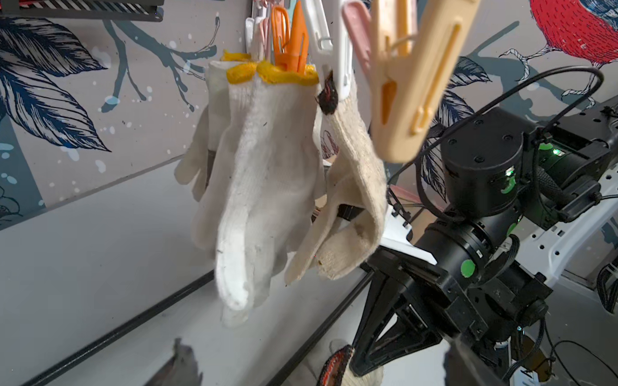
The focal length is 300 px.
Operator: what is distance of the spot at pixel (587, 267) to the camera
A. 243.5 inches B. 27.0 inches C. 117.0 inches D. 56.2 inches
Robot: B
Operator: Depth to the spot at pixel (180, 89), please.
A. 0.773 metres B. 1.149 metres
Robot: A
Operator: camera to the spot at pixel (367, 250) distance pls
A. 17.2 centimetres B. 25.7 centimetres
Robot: A
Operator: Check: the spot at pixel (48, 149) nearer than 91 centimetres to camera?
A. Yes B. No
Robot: A
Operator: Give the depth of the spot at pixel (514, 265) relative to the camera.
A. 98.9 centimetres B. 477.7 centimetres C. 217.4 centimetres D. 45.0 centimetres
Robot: D
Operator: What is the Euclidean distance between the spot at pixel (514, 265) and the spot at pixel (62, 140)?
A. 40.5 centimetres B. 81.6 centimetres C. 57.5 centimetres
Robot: B
